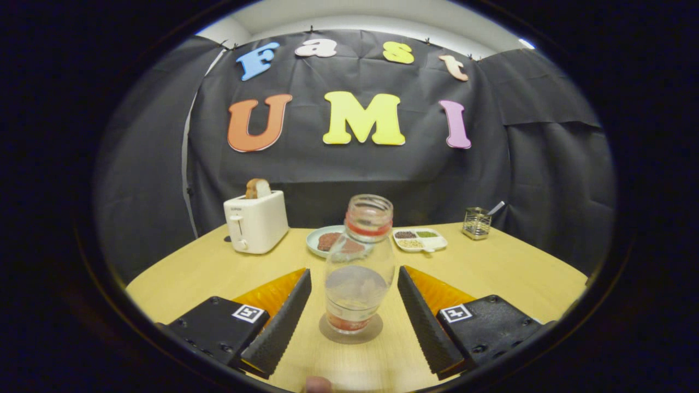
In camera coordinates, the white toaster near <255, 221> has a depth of 39.5 cm.
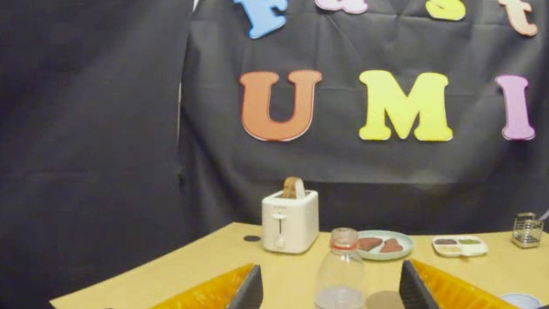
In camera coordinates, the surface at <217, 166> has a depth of 111.1 cm.
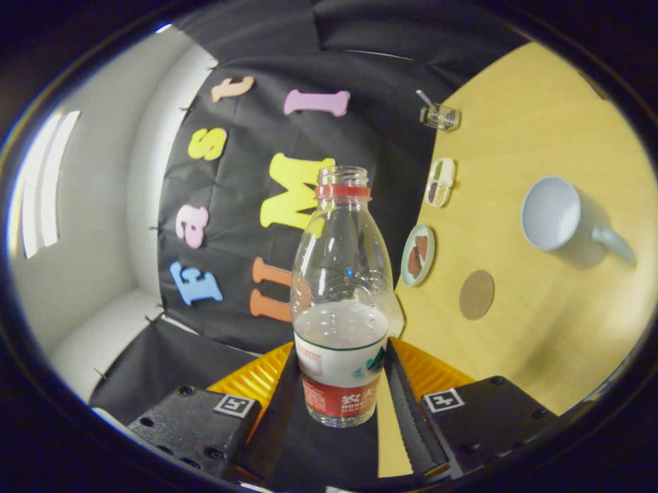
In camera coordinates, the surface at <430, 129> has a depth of 73.2 cm.
